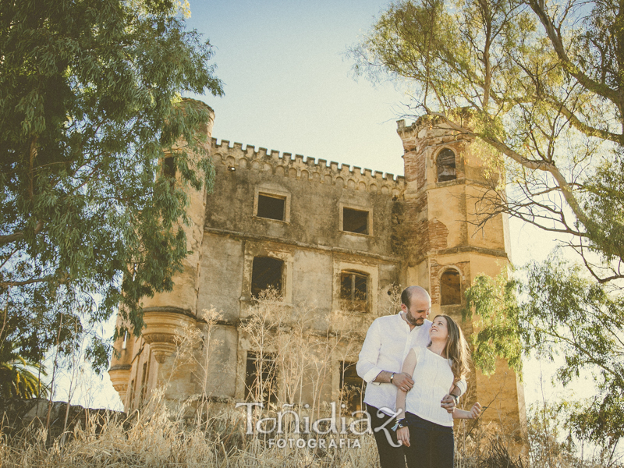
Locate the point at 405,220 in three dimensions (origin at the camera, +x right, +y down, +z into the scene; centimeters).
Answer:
(333, -48, 2133)

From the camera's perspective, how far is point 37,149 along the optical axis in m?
11.9

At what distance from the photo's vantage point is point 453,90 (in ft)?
48.0

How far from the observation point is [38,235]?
457 inches

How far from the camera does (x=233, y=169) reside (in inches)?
794

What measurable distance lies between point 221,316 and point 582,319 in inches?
388

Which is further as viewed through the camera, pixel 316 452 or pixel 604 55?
pixel 604 55

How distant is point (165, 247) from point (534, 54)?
9.63 meters

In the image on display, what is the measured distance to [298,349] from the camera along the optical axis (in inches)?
633

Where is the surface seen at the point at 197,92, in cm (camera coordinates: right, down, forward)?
(-243, -302, 1290)

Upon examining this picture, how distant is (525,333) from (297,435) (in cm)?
852

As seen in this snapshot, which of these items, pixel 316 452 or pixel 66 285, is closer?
pixel 316 452

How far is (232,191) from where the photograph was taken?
19848 millimetres

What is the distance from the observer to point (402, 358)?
4.43 m

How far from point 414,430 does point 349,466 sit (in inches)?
105

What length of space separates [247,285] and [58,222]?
8.24 metres

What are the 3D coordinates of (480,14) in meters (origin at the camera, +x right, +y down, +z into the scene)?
(4.14, -5.37, 14.73)

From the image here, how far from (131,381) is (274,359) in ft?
26.4

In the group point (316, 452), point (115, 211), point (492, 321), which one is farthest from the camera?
point (492, 321)

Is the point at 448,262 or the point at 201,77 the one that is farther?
the point at 448,262

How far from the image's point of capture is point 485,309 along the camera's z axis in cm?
1536

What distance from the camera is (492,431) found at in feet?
46.6

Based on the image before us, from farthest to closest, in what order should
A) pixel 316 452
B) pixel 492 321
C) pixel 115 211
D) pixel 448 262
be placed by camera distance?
pixel 448 262 → pixel 492 321 → pixel 115 211 → pixel 316 452
